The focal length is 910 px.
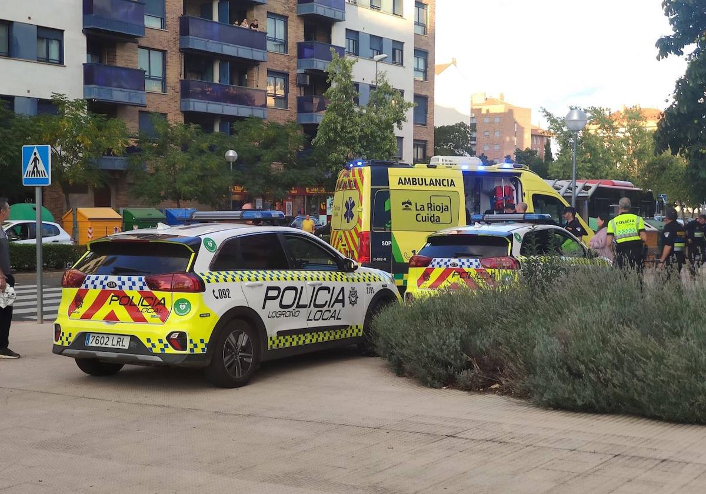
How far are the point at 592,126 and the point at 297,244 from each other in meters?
72.5

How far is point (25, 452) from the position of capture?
242 inches

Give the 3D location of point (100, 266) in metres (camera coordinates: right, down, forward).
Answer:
(-2.43, 0.19, 8.71)

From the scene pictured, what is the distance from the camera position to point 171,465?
5.79 meters

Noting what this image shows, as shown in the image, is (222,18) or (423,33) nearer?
(222,18)

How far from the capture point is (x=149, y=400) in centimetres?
811

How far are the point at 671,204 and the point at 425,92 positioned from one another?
18513mm

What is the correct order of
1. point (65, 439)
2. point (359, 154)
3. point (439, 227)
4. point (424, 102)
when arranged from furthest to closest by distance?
point (424, 102) → point (359, 154) → point (439, 227) → point (65, 439)

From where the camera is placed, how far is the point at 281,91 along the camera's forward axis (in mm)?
49438

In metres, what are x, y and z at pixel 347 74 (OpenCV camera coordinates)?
(-0.24, -8.34, 43.97)

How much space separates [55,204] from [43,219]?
7798mm

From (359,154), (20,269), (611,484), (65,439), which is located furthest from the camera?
(359,154)

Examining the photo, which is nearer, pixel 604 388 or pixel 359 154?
pixel 604 388

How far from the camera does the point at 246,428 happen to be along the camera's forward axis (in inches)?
269

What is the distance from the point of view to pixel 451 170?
55.3ft

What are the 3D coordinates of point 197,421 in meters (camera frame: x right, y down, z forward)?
(-1.22, 1.37, 7.12)

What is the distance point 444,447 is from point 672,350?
79.3 inches

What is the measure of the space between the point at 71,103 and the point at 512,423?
29849 millimetres

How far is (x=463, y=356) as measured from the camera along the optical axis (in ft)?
28.2

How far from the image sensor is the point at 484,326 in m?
8.88

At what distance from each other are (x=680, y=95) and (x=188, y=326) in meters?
22.1

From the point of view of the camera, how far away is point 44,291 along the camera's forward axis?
20.7 meters

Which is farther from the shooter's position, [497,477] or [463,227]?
[463,227]
